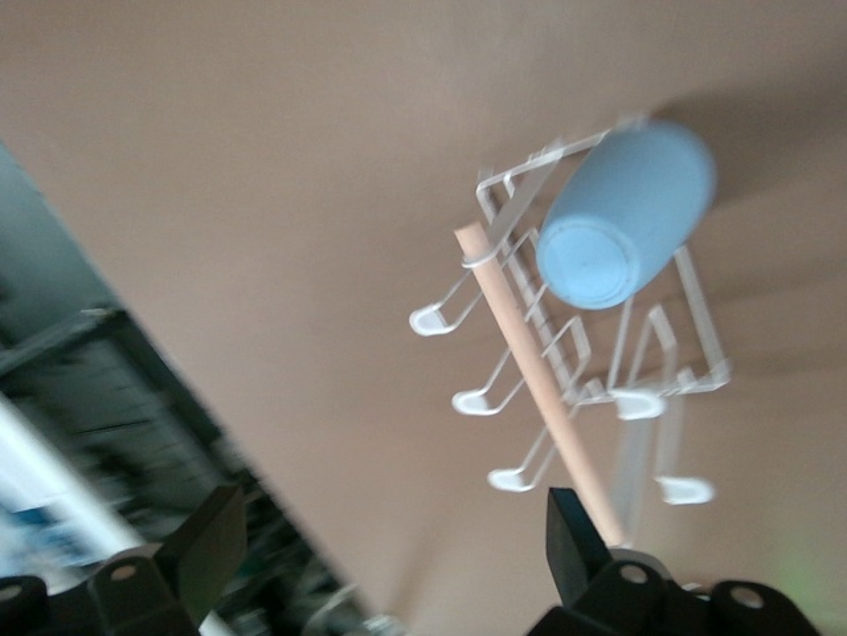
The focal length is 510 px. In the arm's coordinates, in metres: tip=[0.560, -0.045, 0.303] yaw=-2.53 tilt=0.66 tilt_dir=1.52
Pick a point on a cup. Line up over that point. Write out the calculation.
Cup: at (622, 219)
Spot straight below the gripper: (519, 310)
Gap right in the picture ≈ 0.040 m
Gap up in the picture ≈ 0.050 m
Picture right, in the arm's axes = (cos(yaw), sin(yaw)) = (cos(-2.53), sin(-2.53)) = (-0.819, -0.574)
Picture up, in the arm's axes = (-sin(yaw), cos(yaw)) = (0.574, -0.819)
Move = gap right × picture right + gap up × picture up = 0.040 × (-0.819, -0.574) + 0.050 × (0.574, -0.819) = (-0.004, -0.064) m
Goal = tip + move = (0.560, -0.045) + (-0.004, -0.064) = (0.556, -0.109) m
Distance to move = √((-0.004)² + (-0.064)²) = 0.064 m
Lined up already (within 0.02 m)? 0.064 ≥ 0.02, so no
